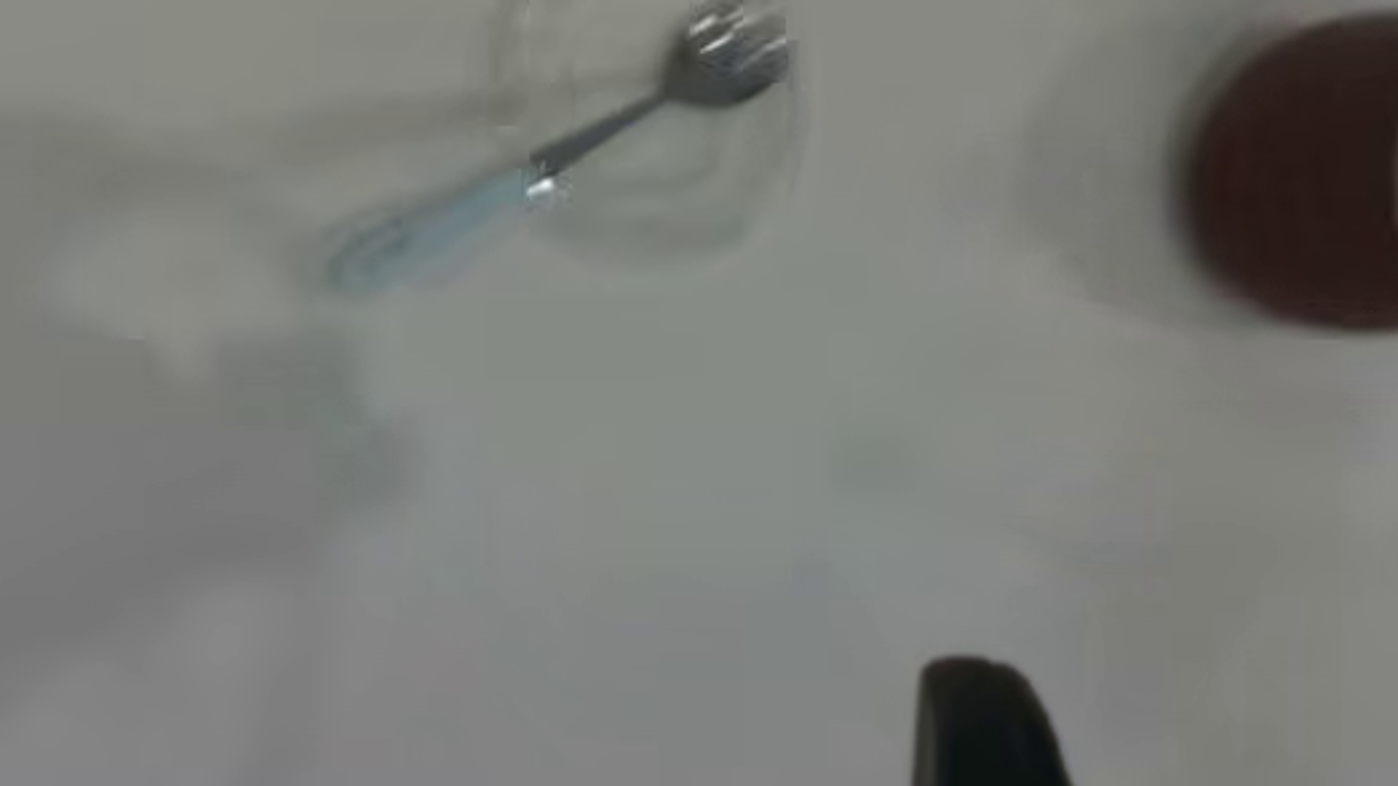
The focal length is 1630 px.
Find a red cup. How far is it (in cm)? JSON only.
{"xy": [1348, 167], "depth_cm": 44.1}
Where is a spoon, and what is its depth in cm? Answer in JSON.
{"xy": [731, 54], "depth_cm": 45.4}
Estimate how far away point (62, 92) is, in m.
0.40
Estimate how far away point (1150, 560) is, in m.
0.51
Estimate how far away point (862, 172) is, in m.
0.47
